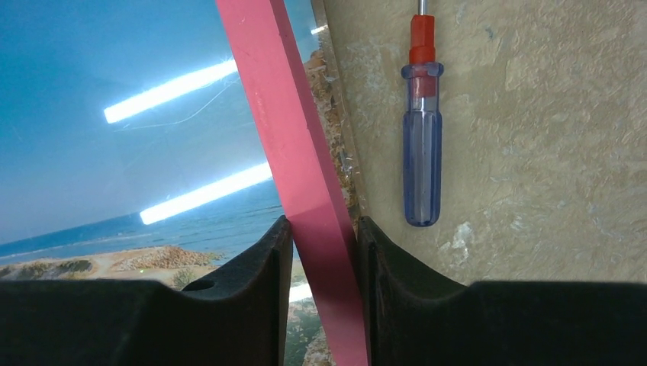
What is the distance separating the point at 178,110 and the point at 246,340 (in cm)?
16.6

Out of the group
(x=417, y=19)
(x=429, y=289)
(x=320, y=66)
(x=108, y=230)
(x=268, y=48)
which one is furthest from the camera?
(x=108, y=230)

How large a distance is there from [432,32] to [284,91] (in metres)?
0.084

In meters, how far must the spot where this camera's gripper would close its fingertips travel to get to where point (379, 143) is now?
0.059

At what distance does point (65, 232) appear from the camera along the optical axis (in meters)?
0.214

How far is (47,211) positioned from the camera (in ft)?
0.699

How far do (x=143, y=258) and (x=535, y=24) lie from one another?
26.0 cm

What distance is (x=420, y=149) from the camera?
16.4 centimetres

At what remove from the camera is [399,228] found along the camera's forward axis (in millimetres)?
189

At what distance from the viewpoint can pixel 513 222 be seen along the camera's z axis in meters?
0.180

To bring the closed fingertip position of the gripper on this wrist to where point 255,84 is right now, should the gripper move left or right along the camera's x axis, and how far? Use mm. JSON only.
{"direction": "left", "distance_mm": 27}

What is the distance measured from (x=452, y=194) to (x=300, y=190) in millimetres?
93

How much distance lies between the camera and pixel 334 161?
18.6cm

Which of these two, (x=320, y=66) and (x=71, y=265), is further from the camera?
(x=71, y=265)

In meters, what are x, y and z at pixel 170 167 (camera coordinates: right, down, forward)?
(-0.095, -0.013, 0.198)

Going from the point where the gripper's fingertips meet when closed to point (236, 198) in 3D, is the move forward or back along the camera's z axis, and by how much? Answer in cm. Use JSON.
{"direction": "forward", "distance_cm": 4.7}

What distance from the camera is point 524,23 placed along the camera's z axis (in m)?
0.163

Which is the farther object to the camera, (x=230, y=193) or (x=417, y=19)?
(x=230, y=193)

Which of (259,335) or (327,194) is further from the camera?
(327,194)

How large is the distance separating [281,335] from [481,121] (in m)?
0.144

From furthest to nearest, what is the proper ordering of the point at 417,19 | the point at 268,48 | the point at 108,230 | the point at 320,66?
the point at 108,230 → the point at 320,66 → the point at 417,19 → the point at 268,48

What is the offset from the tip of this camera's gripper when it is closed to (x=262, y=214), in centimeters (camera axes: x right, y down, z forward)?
(-3.8, 0.0, 4.7)

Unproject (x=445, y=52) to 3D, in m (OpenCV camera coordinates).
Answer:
(0.060, -0.070, 0.170)

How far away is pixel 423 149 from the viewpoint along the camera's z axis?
0.164m

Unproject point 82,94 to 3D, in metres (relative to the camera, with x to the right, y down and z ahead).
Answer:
(-0.147, -0.056, 0.194)

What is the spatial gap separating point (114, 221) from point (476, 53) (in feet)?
0.766

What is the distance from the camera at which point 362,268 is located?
121 millimetres
